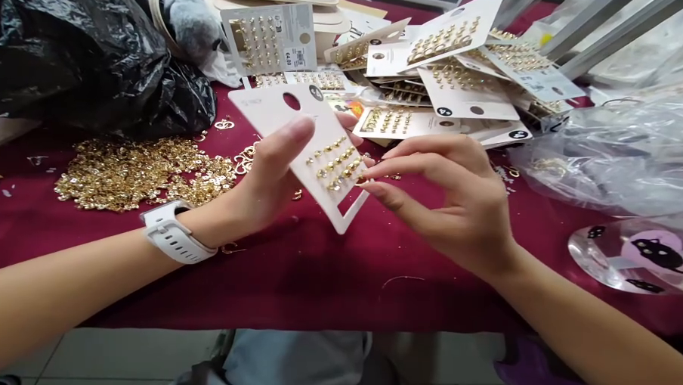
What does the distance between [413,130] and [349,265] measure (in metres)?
0.198

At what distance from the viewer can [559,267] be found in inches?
10.62

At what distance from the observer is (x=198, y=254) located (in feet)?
0.435

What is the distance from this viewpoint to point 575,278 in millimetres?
268

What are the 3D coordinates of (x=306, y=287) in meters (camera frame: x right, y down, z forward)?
(-0.029, 0.099, 0.184)

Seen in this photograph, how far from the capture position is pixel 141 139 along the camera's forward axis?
0.658 feet

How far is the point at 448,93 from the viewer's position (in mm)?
257

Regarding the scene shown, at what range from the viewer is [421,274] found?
21.8 centimetres

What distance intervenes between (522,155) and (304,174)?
0.319 meters

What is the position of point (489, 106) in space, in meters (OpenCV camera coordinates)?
(0.141, -0.112, 0.260)

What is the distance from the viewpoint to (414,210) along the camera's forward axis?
0.150 metres

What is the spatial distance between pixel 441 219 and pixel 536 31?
555 mm

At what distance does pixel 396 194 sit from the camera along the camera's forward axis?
14.9 centimetres

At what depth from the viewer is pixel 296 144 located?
0.320 ft

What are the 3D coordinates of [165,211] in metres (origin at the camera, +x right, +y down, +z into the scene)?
(-0.106, 0.015, 0.128)
